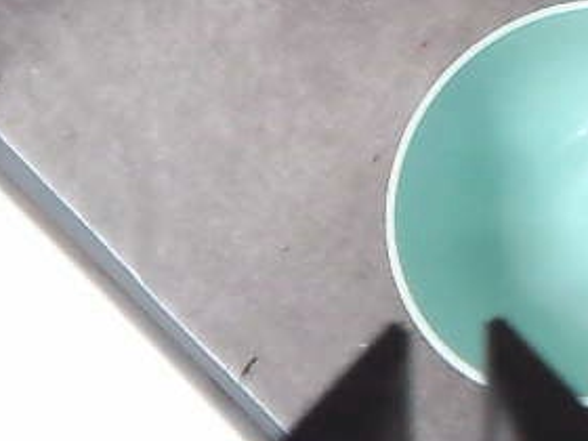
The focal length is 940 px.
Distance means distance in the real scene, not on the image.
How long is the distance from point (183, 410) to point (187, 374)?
13 millimetres

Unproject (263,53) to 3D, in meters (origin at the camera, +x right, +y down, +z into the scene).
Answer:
(-0.014, -0.072, 0.412)

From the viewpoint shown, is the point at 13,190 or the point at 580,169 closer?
the point at 580,169

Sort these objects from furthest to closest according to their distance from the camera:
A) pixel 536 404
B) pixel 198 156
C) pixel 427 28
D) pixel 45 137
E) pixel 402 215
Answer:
pixel 45 137
pixel 198 156
pixel 427 28
pixel 402 215
pixel 536 404

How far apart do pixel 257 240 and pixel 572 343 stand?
145 mm

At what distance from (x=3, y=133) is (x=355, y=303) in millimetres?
221

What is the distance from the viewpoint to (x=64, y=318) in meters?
0.431

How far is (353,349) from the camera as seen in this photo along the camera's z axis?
351mm

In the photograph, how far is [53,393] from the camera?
42.2 cm

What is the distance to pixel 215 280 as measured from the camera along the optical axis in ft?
1.288

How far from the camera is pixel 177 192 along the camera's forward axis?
1.368 feet

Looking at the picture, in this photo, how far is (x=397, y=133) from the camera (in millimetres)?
365

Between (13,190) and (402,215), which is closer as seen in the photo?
(402,215)

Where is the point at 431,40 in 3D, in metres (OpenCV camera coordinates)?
(0.054, -0.071, 0.367)

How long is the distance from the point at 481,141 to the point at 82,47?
0.239 m

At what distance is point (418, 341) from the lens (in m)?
0.339

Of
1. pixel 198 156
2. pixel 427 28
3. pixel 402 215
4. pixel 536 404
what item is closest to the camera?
pixel 536 404

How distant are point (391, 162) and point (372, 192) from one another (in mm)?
13

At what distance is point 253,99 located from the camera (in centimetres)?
40.8

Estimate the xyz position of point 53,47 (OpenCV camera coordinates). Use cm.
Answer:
(-11.7, -8.6, 48.7)

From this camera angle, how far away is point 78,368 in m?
0.419

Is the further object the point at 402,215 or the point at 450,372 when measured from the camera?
the point at 450,372
